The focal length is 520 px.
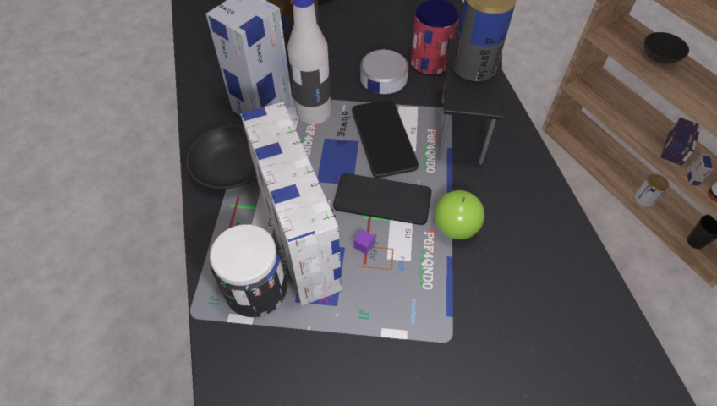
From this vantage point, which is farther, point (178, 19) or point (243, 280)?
point (178, 19)

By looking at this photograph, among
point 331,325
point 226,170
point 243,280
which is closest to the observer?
point 243,280

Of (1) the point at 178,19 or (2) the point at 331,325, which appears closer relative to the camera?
(2) the point at 331,325

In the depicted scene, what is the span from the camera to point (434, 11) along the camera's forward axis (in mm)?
880

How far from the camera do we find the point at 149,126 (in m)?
2.128

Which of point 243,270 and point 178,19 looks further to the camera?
point 178,19

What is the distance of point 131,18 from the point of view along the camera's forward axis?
8.292 feet

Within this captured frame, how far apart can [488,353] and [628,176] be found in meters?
1.589

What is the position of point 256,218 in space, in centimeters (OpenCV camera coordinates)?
(-15.1, 2.3, 77.4)

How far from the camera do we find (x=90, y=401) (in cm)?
151.7

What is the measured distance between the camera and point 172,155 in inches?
80.40

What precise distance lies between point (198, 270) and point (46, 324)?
48.50 inches

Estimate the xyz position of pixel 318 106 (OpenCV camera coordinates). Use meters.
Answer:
(-0.065, -0.156, 0.852)

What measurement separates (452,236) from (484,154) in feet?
0.538

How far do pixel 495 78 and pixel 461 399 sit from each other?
0.450 meters

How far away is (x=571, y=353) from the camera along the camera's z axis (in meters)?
0.661

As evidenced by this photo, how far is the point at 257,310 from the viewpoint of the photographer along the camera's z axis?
0.665m

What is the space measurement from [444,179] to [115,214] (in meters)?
1.472

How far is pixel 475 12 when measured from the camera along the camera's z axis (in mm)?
674

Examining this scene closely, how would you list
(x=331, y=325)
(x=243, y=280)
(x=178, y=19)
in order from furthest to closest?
(x=178, y=19) > (x=331, y=325) > (x=243, y=280)

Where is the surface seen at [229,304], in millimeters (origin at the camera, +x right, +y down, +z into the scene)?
(-166, 131, 674)

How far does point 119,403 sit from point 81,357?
0.659 feet

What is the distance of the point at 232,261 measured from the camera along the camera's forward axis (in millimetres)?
613
